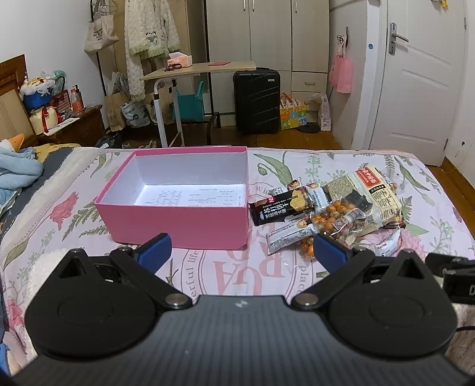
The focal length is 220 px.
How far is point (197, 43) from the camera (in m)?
1.644
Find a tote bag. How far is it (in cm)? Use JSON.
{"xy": [101, 33], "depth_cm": 120.9}
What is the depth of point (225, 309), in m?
0.056
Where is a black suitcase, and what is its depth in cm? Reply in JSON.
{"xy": [257, 101], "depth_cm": 166.8}
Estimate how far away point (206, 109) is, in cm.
182.0
